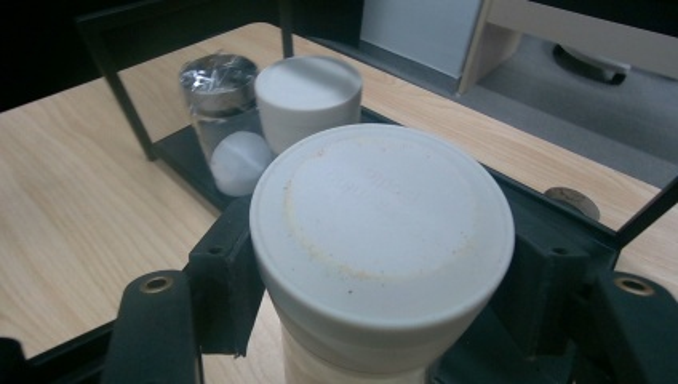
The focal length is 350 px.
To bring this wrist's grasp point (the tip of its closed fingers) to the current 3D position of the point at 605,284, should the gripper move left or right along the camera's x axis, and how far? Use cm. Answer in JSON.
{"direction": "right", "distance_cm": 4.0}

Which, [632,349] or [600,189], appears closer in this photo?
[632,349]

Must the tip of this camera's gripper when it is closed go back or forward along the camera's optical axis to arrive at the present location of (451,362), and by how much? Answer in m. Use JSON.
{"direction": "forward", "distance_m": 0.122}

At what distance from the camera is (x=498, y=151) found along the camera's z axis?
1.338 feet

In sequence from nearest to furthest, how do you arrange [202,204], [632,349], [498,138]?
[632,349] → [202,204] → [498,138]

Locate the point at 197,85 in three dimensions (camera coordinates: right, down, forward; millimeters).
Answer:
(-102, -77, 251)

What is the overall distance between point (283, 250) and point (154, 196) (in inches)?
13.02

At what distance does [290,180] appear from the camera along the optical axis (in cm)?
7.4

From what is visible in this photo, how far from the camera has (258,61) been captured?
554mm

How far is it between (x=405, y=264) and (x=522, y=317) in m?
0.035

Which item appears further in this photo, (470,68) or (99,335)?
(470,68)

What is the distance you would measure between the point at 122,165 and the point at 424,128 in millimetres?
347

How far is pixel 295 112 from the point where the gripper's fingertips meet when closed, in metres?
0.090

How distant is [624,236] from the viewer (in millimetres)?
283

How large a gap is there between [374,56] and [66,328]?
189.8 centimetres

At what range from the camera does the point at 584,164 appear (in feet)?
1.304

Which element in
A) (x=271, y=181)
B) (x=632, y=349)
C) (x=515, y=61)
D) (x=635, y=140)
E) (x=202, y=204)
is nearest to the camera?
(x=632, y=349)

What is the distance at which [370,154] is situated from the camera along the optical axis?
7.9 centimetres

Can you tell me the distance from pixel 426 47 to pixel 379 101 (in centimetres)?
141.7

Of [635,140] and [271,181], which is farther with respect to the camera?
[635,140]

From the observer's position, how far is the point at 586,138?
1.514 metres

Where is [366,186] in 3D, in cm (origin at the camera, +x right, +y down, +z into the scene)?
(0.6, -0.1, 7.3)

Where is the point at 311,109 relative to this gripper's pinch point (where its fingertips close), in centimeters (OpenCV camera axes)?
(-2.3, -5.0, 6.9)

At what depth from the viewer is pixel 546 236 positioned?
75 mm

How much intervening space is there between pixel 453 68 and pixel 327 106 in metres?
1.689

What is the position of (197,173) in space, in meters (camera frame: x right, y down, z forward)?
(-0.140, -0.018, 0.345)

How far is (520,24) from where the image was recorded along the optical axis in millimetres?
1391
